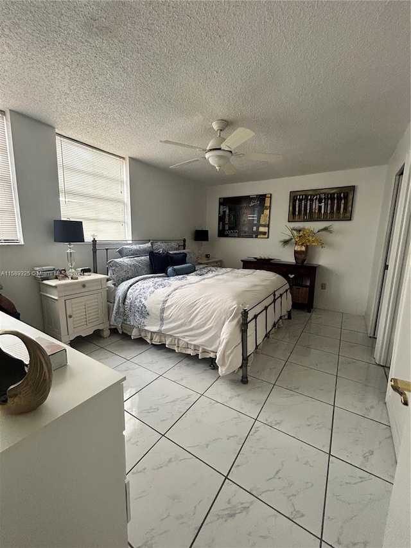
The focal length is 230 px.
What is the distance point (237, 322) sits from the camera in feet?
6.84

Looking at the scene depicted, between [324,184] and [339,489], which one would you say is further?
[324,184]

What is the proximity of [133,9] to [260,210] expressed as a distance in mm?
3919

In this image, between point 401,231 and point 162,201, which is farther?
point 162,201

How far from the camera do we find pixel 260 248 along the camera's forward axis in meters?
5.02

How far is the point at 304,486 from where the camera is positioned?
4.19 feet

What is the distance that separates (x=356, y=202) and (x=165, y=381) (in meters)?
4.10

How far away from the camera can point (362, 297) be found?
4059 millimetres

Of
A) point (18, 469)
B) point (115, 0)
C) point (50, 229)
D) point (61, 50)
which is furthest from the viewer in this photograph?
point (50, 229)

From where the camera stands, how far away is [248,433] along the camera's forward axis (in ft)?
5.29

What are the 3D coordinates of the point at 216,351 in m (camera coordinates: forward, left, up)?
(2.22, -0.11, -0.75)

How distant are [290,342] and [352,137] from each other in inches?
102

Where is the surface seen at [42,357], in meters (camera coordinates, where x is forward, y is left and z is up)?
(0.61, 0.43, -0.22)

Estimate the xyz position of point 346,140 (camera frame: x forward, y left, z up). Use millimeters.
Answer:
(2830, -1720, 1630)

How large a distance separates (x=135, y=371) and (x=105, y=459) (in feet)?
5.31

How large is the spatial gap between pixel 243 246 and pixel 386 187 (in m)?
2.65

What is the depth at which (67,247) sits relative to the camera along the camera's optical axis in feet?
9.83

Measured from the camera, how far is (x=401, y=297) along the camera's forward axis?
6.59 feet

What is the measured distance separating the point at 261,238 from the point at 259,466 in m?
4.15

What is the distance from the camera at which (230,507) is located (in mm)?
1187

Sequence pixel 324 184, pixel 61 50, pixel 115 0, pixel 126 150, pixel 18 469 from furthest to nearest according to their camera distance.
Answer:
pixel 324 184 → pixel 126 150 → pixel 61 50 → pixel 115 0 → pixel 18 469

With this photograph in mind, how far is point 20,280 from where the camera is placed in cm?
259

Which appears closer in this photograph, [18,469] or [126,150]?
[18,469]
